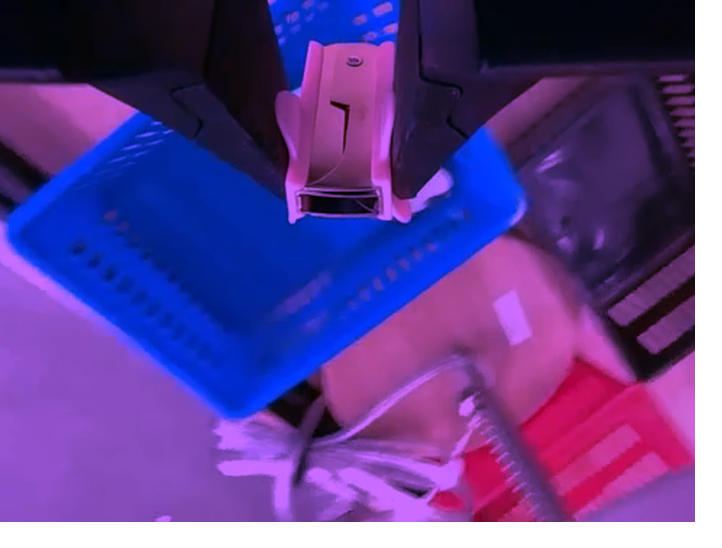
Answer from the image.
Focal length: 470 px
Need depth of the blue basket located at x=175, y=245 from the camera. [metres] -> Close to 0.216 meters.
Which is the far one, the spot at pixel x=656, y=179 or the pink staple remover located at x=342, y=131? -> The spot at pixel x=656, y=179, it's more distant.
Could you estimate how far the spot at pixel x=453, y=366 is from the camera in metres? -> The camera is 0.226 meters from the spot at pixel x=453, y=366.
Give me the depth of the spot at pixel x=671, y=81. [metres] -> I'd estimate 0.212 meters.
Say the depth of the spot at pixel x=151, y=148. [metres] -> Looks like 0.197 meters.
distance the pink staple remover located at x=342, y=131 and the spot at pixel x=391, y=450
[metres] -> They're about 0.190 meters apart.
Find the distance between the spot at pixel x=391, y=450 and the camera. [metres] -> That's 0.239 meters.
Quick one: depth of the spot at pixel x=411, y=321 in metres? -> Looks like 0.222 meters.
